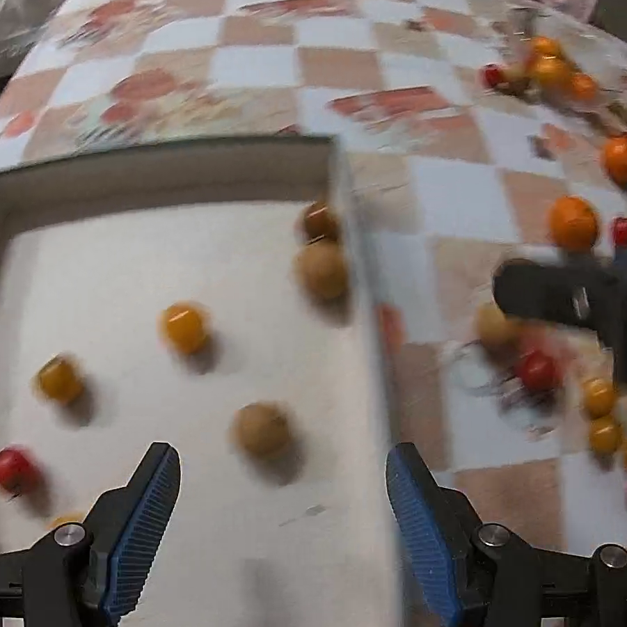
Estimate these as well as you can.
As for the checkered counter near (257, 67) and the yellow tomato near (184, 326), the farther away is the checkered counter.
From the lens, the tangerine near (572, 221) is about 20.8 cm away.
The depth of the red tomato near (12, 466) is 15.2 cm.
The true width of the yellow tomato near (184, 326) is 1.9 cm.
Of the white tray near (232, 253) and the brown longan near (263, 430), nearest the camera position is the brown longan.
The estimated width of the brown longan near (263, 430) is 2.4 cm.
